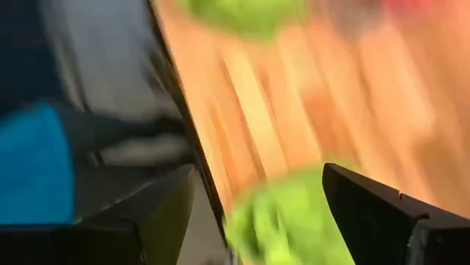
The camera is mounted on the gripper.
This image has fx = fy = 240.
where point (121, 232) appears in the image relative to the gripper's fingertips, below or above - Below
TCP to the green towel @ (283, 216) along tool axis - 6.5 inches
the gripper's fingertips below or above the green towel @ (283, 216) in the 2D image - Above
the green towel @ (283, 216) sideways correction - Right 1.9 inches
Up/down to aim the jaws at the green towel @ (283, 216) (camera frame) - Down
